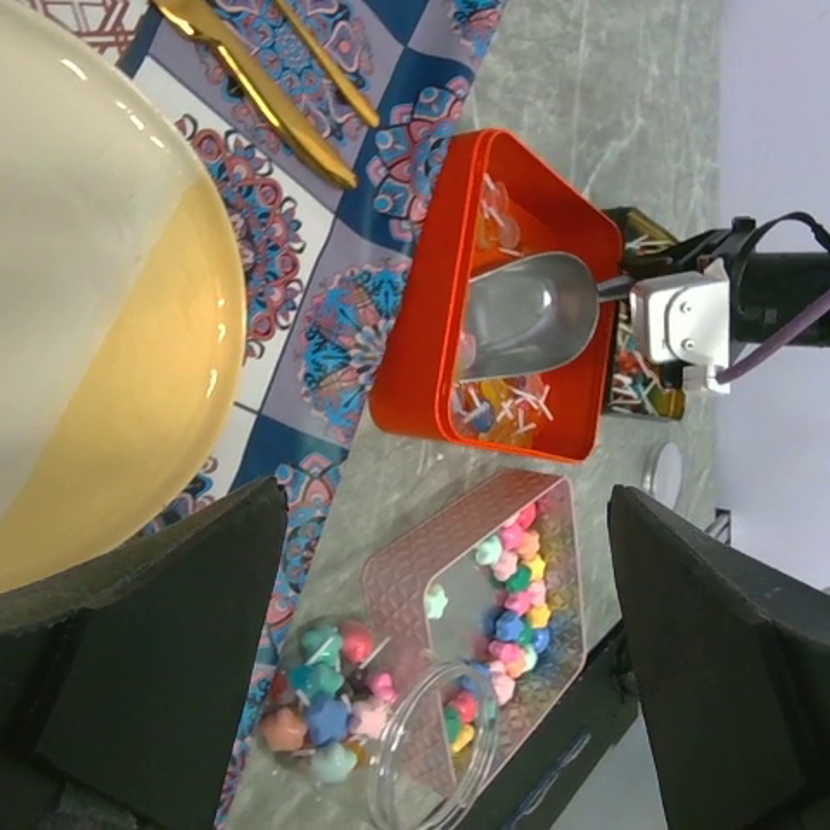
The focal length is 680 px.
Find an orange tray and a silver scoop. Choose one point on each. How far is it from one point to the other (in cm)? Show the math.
Orange tray: at (557, 220), depth ≈ 50.8 cm
Silver scoop: at (531, 315), depth ≈ 44.4 cm
Offset across the image ≈ 8.5 cm
Depth offset = 50.8 - 44.4 = 6.4 cm
Total distance = sqrt(offset across the image^2 + depth offset^2) = sqrt(8.5^2 + 6.4^2) = 10.6 cm
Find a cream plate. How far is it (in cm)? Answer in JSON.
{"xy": [85, 286], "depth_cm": 26.0}
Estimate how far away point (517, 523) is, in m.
0.515
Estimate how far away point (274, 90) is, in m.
0.325
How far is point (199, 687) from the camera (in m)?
0.104
